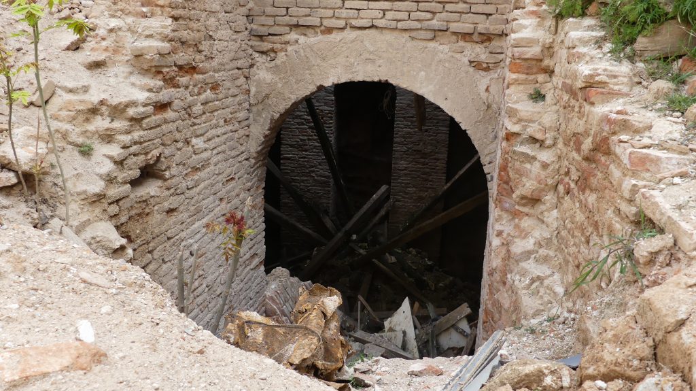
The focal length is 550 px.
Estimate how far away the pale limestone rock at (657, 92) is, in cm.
257.0
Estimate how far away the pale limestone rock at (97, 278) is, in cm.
223.4
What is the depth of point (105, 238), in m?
2.904
